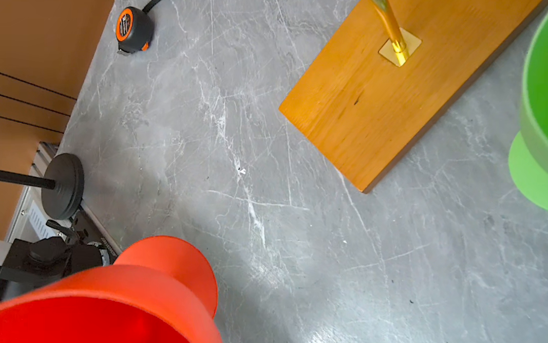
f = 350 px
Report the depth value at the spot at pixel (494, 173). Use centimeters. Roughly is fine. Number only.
29

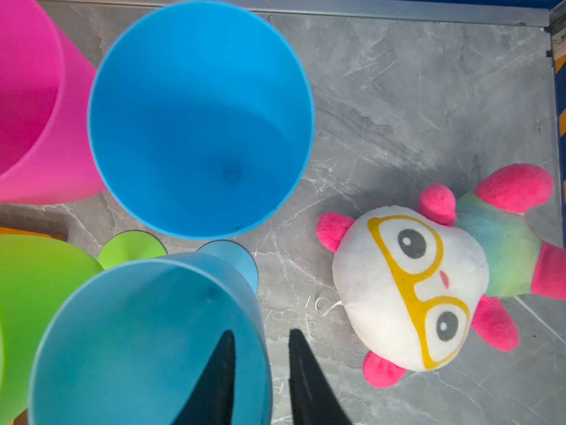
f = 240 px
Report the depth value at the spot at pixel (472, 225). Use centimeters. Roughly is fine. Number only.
22

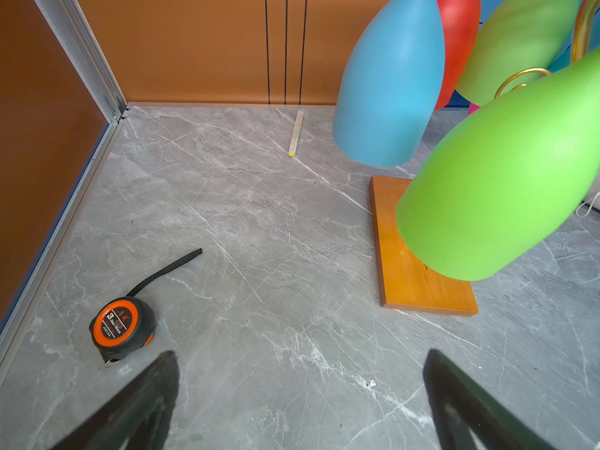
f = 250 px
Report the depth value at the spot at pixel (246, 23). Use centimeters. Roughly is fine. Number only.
47

